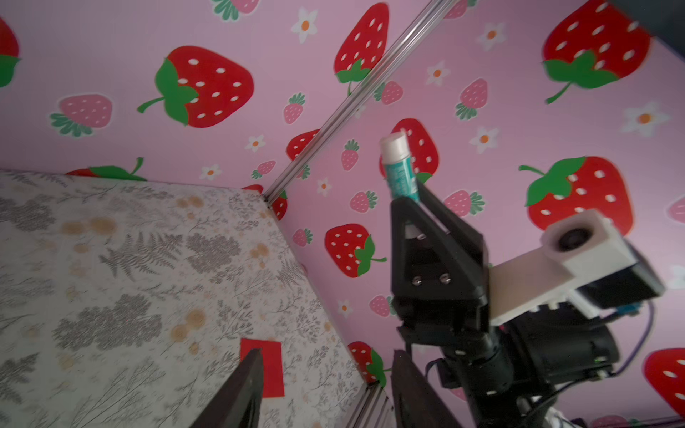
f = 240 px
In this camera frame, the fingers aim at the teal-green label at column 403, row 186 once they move up.
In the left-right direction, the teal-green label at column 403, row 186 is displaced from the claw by 48 millimetres right.
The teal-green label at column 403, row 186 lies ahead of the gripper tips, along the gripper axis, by 98 millimetres.
